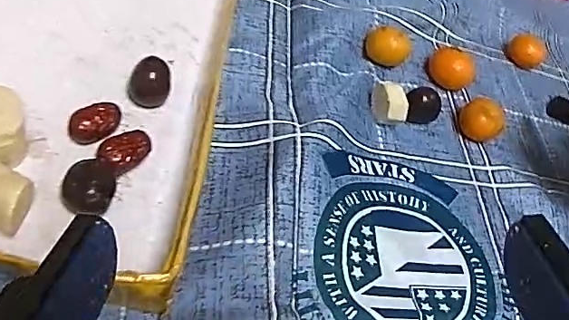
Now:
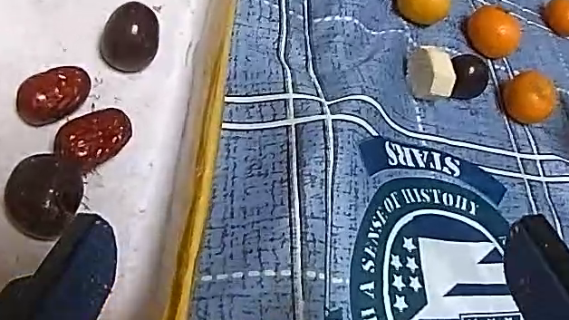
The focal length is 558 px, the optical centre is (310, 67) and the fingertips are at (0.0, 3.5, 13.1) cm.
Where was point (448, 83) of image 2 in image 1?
[402, 109]
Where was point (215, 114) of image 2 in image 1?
[207, 129]
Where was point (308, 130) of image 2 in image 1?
[282, 144]
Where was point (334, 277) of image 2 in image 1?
[301, 248]
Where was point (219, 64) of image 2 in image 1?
[211, 97]
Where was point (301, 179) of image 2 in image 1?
[275, 177]
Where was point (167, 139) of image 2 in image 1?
[177, 153]
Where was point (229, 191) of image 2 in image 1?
[224, 189]
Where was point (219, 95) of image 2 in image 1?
[210, 122]
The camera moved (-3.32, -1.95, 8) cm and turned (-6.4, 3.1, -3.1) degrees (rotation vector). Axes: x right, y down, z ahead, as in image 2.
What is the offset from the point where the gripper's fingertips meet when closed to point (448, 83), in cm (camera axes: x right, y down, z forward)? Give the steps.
Same point in image 1: (402, 109)
Lens distortion: small
Without the rotation = (402, 109) rotated by (6.4, -3.1, 3.1) degrees = (370, 51)
Shift in x = 370 - 448 = -78 px
Pixels from centre = 370 - 310 = 60 px
Depth = (focal length × move right - pixels from centre × move ahead) / shift = (558 × (-3.32) - 60 × 8) / (-78) = (-1852.56 - 480) / (-78) = -2332.56 / (-78) = 29.9 cm
Right of the camera ≈ 7.6 cm
Down from the camera ≈ 0.9 cm
From the fingertips = (right, down, depth) - fingertips = (7.6, 0.9, 29.9) - (0.0, 3.5, 13.1) = (7.6, -2.6, 16.8) cm
If I closed now, would that point be between the fingertips? no
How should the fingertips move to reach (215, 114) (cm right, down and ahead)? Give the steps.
Same point in image 1: (207, 129)
Lens distortion: small
Without the rotation = (207, 129) rotated by (6.4, -3.1, 3.1) degrees = (175, 60)
Shift in y = 60 - 114 = -54 px
Pixels from centre = 60 - 67 = -7 px
Depth = (focal length × move down - pixels from centre × move ahead) / shift = (558 × (-1.95) - (-7) × 8) / (-54) = (-1088.1 - (-56)) / (-54) = -1032.1 / (-54) = 19.1 cm
Right of the camera = (x - centre x) × depth / focal length = (215 - 310) × 19.1 / 558 = -3.3 cm
Down from the camera = (y - centre y) × depth / focal length = (114 - 67) × 19.1 / 558 = 1.6 cm
From the fingertips = (right, down, depth) - fingertips = (-3.3, 1.6, 19.1) - (0.0, 3.5, 13.1) = (-3.3, -1.9, 6.0) cm
If I closed now, would that point be between the fingertips? no
